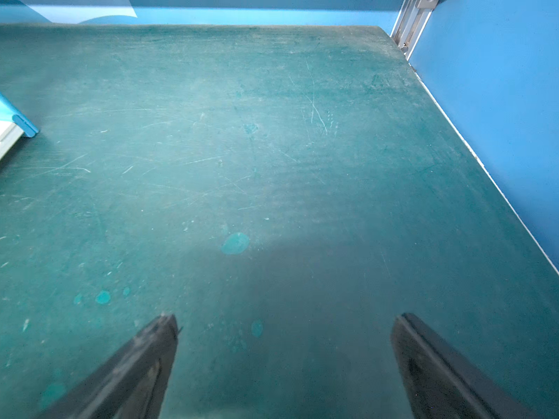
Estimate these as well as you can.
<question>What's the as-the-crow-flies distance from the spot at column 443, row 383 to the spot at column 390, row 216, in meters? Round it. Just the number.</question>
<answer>0.14</answer>
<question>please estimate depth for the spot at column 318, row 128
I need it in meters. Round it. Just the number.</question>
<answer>0.24</answer>
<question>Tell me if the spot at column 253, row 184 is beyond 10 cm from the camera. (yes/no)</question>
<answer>yes</answer>
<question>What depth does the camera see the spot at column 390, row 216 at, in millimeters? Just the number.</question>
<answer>195</answer>
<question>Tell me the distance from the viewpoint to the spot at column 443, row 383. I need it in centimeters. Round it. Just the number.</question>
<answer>7</answer>
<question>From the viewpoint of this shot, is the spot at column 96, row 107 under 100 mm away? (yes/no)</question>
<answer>no</answer>
